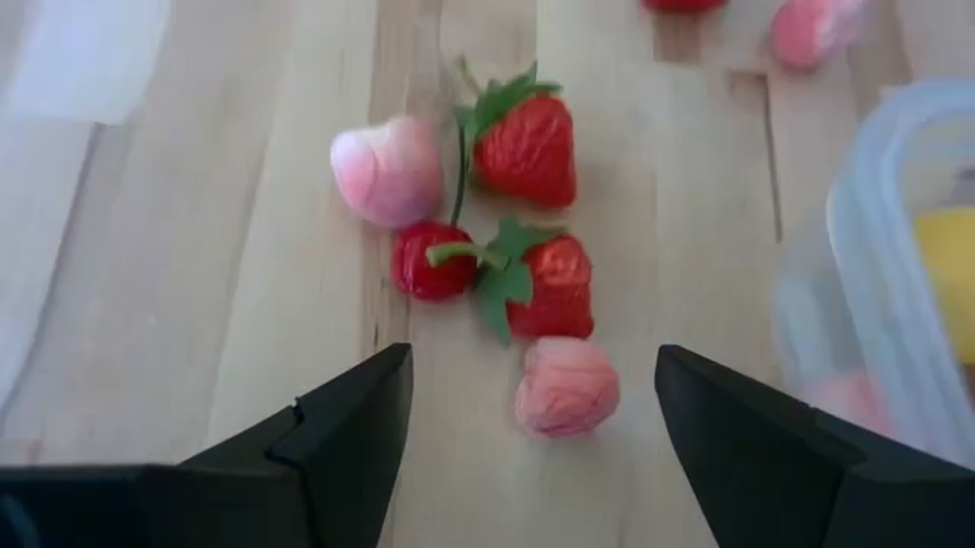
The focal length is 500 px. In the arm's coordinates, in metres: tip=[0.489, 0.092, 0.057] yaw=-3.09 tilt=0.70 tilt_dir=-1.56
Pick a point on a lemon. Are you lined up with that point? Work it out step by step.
Lemon: at (946, 226)
Going straight down, the gripper lands at: (528, 378)
Offset right in the picture ~ 0.115 m
Offset up in the picture ~ 0.039 m
Picture right, in the arm's axes = (cos(yaw), sin(yaw)) = (cos(-3.09), sin(-3.09)) = (-0.999, -0.052)
Picture up, in the arm's axes = (-sin(yaw), cos(yaw)) = (0.052, -0.999)
Move = offset right * picture right + offset up * picture up = 0.115 * (-0.999, -0.052) + 0.039 * (0.052, -0.999) = (-0.113, -0.045) m
New position = tip + move = (0.489, 0.092) + (-0.113, -0.045) = (0.376, 0.047) m
Distance to move = sqrt((-0.113)**2 + (-0.045)**2) = 0.122 m
Lined up (within 0.02 m)? 0.122 >= 0.02, so no
